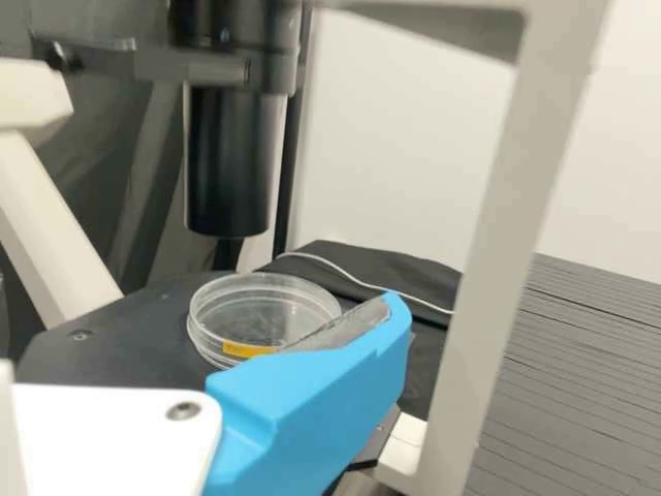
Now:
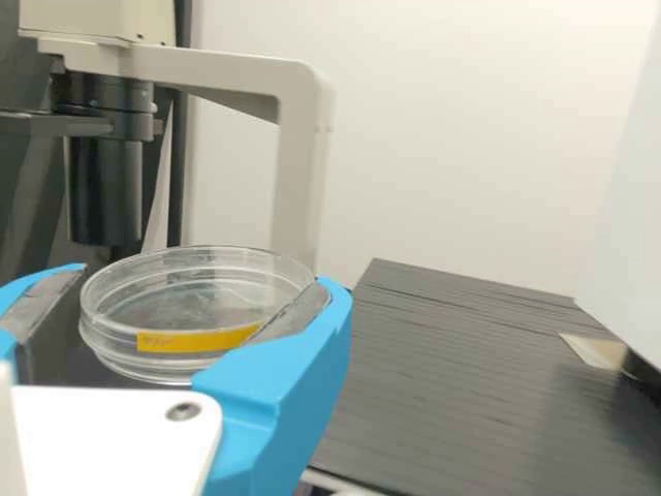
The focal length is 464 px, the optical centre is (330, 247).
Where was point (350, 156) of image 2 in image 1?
[494, 126]
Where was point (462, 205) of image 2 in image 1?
[638, 190]
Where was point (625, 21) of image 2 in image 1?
out of view
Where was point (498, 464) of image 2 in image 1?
out of view
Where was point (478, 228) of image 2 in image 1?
[657, 221]
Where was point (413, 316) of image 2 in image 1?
[599, 343]
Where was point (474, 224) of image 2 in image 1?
[652, 216]
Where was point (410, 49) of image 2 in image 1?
out of view
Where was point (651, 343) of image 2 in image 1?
out of view
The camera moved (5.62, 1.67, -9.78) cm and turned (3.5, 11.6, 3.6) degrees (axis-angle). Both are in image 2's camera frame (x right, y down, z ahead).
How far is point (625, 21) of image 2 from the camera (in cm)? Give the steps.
Match in image 1: out of view, so can't triangulate
Depth ~ 77.8 cm
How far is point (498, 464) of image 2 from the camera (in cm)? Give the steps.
Match in image 1: out of view, so can't triangulate
Depth ~ 30.4 cm
